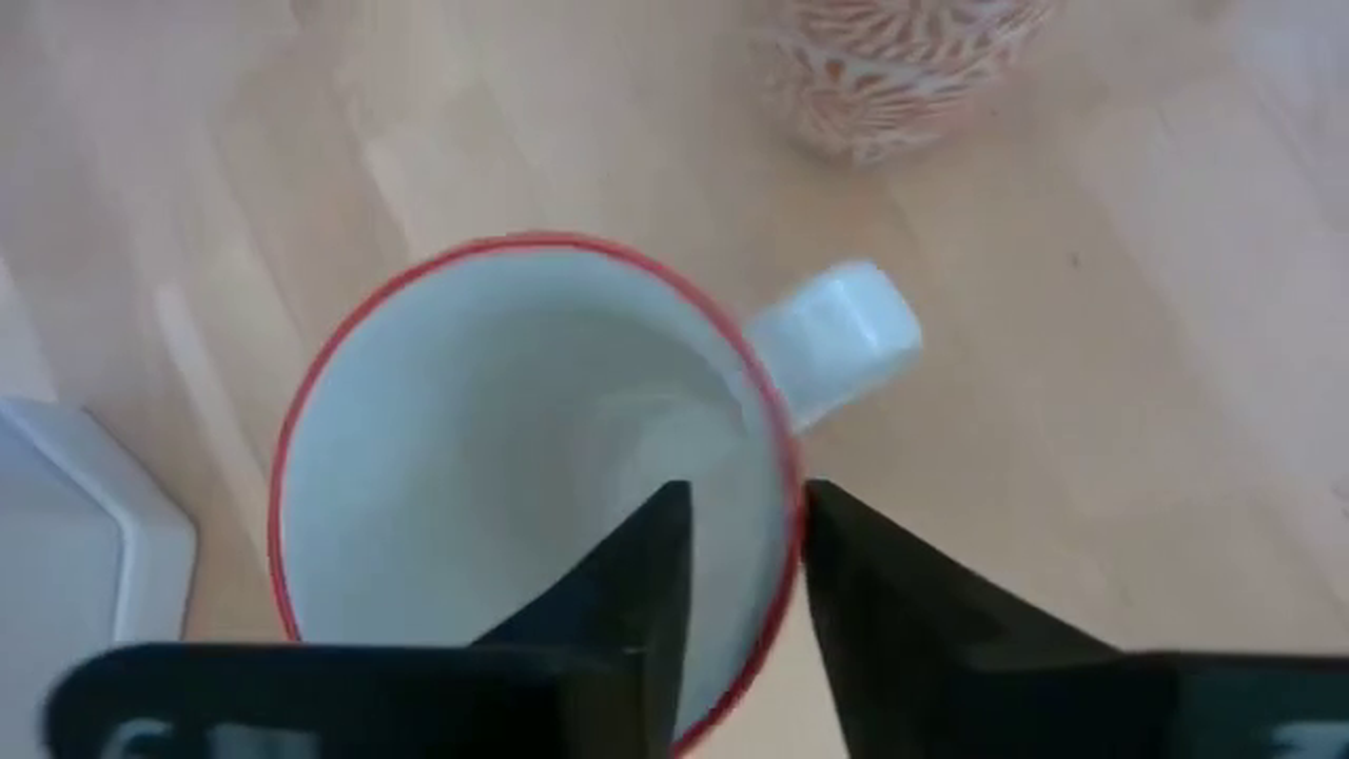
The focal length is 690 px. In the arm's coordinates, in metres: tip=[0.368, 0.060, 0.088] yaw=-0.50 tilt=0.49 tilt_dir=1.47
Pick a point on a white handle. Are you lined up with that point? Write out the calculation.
White handle: pixel (869, 346)
Where the gripper would land: (780, 482)
Offset right in the picture ≈ 0.021 m
Offset up in the picture ≈ 0.026 m
Picture right, in the arm's axes = (cos(yaw), sin(yaw)) = (cos(-0.50), sin(-0.50)) = (0.878, -0.479)
Picture up, in the arm's axes = (-sin(yaw), cos(yaw)) = (0.479, 0.878)
Move = offset right × picture right + offset up × picture up = 0.021 × (0.878, -0.479) + 0.026 × (0.479, 0.878) = (0.031, 0.013) m
Target = tip + move = (0.368, 0.060) + (0.031, 0.013) = (0.399, 0.073) m
Length of the move = √(0.031² + 0.013²) = 0.034 m
Lined up (within 0.02 m)? 0.034 ≥ 0.02, so no
